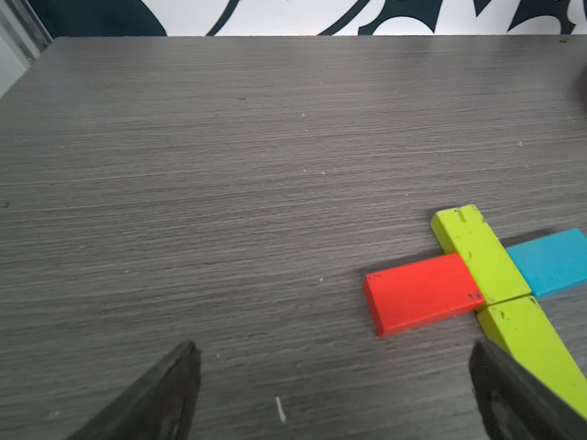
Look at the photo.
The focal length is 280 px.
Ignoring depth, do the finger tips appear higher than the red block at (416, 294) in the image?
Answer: no
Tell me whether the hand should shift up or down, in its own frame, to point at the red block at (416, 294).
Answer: down
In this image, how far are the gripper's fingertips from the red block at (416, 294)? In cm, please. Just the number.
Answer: 7.9
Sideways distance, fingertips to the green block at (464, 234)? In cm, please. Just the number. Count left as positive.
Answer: -8.8
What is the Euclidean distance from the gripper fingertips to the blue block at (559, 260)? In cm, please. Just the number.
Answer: 16.6
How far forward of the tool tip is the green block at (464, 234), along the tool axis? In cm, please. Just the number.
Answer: 9.3
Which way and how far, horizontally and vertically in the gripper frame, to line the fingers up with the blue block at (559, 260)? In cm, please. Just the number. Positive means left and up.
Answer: [-14.4, -2.3]
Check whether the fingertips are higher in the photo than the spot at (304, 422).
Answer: yes
